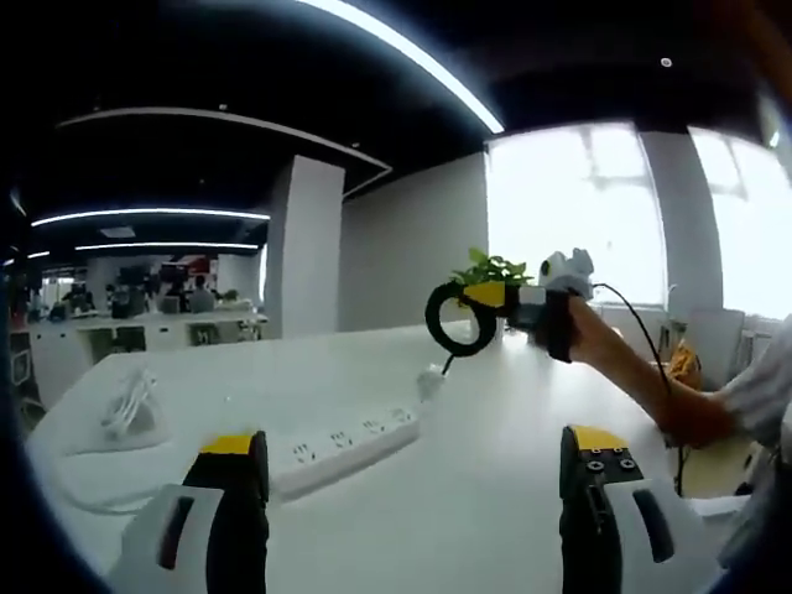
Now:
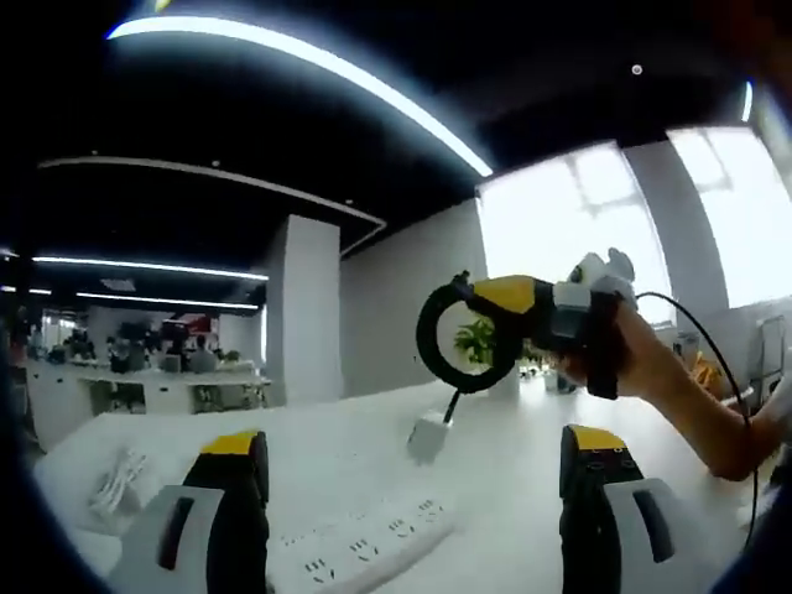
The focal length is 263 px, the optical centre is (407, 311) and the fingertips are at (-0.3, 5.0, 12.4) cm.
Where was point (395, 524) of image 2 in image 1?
[369, 423]
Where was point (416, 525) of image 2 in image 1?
[386, 426]
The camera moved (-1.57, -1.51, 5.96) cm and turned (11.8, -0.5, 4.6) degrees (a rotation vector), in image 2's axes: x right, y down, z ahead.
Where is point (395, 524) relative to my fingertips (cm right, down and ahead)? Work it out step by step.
Same point in image 1: (369, 423)
Lens distortion: too large to triangulate
Estimated depth ≈ 18.6 cm
Right of the camera ≈ -1.2 cm
Down from the camera ≈ 20.0 cm
Offset = (right, down, depth) - fingertips = (-1.2, 20.0, 18.6) - (-0.3, 5.0, 12.4) = (-0.9, 15.0, 6.2) cm
Between the fingers? no
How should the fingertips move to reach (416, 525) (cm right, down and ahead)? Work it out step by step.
Same point in image 1: (386, 426)
Lens distortion: too large to triangulate
Estimated depth ≈ 18.7 cm
Right of the camera ≈ 0.8 cm
Down from the camera ≈ 20.3 cm
Offset = (right, down, depth) - fingertips = (0.8, 20.3, 18.7) - (-0.3, 5.0, 12.4) = (1.1, 15.3, 6.3) cm
Between the fingers? no
